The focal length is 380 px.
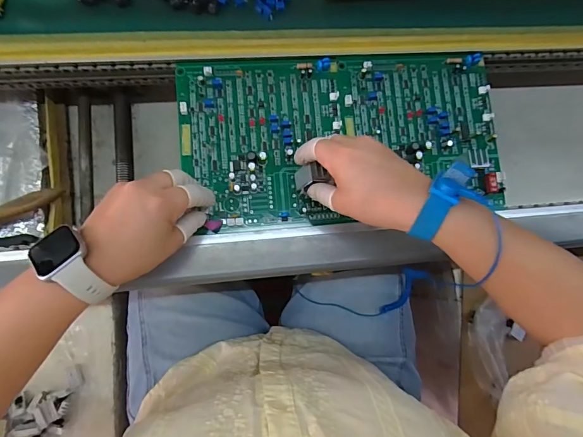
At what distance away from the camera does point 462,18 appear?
0.500m

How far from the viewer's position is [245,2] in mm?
417

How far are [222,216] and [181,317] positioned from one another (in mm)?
201

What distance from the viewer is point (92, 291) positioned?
27.9cm

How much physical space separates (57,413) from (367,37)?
2.103ft

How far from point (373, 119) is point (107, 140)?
347mm

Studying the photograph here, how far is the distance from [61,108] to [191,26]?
0.211m

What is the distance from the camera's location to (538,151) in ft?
1.886

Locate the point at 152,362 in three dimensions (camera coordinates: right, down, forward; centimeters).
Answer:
(-18.5, 19.1, 49.9)

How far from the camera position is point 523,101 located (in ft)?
2.016

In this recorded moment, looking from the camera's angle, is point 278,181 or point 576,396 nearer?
point 576,396

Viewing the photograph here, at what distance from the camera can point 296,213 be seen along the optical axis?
403 millimetres

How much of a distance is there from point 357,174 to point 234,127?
6.56 inches

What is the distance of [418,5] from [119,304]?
59.6cm

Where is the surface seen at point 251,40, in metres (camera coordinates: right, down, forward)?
(-0.044, -0.194, 0.410)

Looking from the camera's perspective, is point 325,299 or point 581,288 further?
point 325,299

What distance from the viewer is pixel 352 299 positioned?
1.781 ft

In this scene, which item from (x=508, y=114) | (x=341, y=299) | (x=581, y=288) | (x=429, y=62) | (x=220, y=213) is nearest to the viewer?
(x=581, y=288)

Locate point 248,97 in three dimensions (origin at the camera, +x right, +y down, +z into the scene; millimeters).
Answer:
(-47, -133, 413)

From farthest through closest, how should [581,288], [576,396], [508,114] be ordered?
[508,114] → [581,288] → [576,396]

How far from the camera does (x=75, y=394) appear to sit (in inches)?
21.64

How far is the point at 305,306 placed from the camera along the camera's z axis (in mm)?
572

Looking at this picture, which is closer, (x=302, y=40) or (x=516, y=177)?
(x=302, y=40)
